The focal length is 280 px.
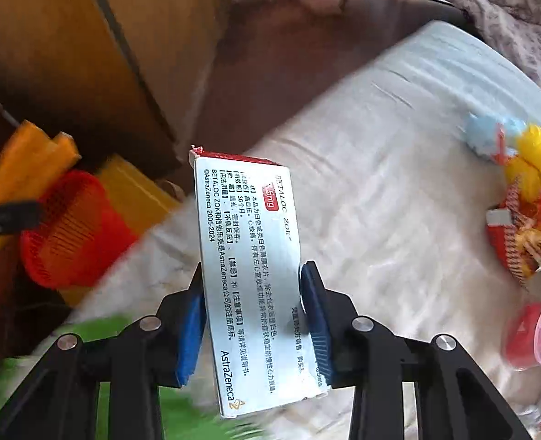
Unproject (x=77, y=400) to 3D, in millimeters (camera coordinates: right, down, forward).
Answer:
(-47, 46, 47)

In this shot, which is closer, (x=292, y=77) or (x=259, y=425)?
(x=259, y=425)

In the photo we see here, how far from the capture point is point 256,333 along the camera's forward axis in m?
0.10

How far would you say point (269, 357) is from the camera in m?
0.10

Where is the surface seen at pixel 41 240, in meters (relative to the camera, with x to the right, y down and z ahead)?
(-0.430, 0.048, 0.404)

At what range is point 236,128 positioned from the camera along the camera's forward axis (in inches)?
33.31

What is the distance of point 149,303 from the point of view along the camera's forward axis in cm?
15.2

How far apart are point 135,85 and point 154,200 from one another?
0.844 feet

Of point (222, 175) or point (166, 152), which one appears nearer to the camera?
point (222, 175)

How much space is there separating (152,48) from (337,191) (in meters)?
0.55

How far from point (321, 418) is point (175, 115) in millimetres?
723

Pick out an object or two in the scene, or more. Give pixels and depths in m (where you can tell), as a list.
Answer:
- red cup [538, 335]
- bed [372, 190]: 0.182 m

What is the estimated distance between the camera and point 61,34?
338mm

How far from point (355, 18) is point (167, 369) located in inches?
57.09

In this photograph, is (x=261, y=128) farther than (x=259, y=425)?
Yes

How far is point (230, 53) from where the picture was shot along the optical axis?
3.242 ft

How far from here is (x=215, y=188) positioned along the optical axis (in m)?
0.11

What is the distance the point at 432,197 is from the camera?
177 mm
